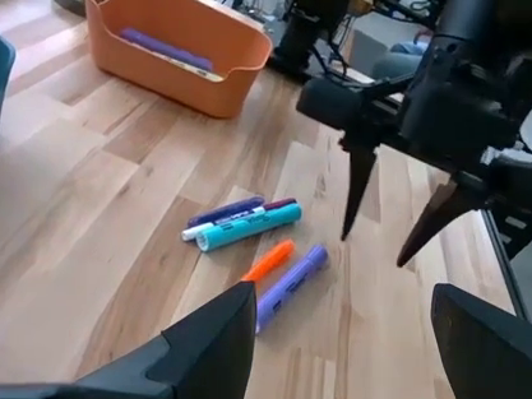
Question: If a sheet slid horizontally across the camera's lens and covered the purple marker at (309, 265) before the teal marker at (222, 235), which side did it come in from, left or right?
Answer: right

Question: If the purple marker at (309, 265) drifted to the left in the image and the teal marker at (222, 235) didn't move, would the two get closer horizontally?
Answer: yes

